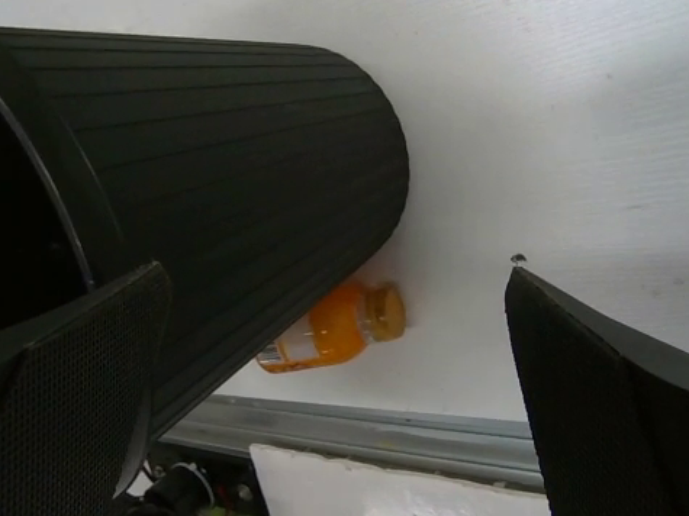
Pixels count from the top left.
my fingertips and the bin at (202, 189): how far apart? No need to be exact. Reply in plain English.
=> The fingertips are 107 mm from the bin at (202, 189).
how much further does the gripper need to advance to be level with the short orange bottle
No need to be exact. Reply in plain English.
=> 122 mm ahead.
